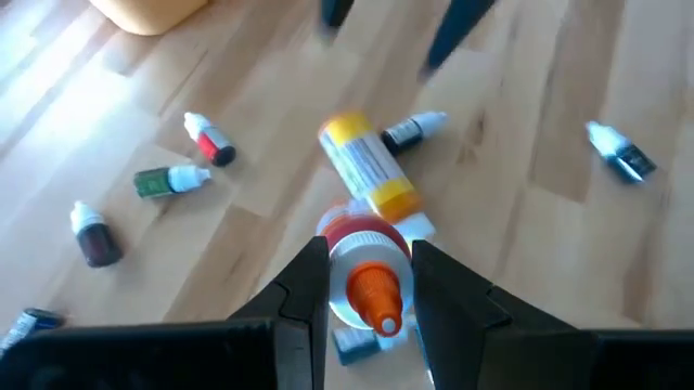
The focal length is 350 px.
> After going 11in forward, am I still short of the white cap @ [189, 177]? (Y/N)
N.
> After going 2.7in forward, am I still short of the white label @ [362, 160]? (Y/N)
Y.
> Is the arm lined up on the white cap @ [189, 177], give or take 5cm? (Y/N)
N.
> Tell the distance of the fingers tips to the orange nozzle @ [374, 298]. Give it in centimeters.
About 2.3cm.
